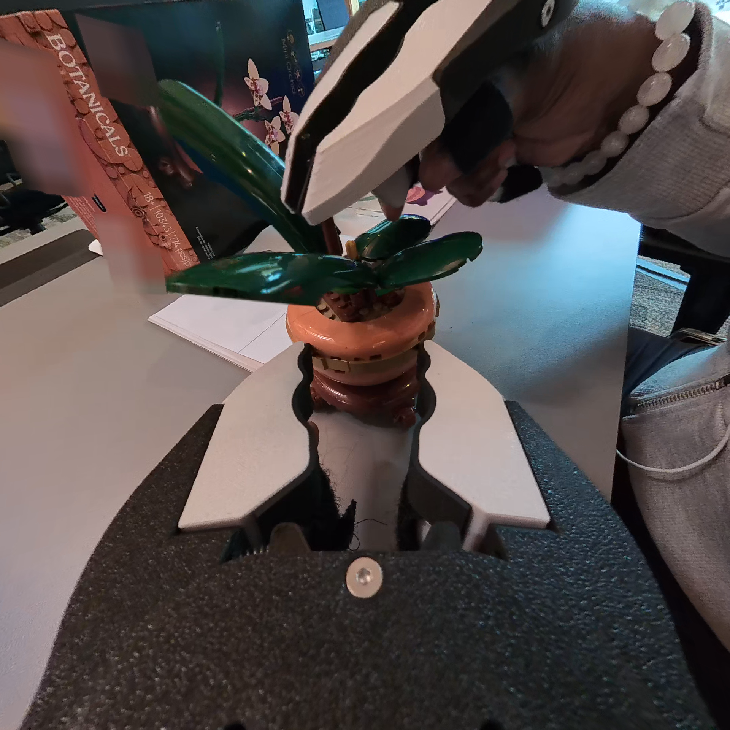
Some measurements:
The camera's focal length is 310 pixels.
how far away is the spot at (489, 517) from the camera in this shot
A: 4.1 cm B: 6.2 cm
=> B
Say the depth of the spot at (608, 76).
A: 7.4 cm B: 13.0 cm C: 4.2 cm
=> B
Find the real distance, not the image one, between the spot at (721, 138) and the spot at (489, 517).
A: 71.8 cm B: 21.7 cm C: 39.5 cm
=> B
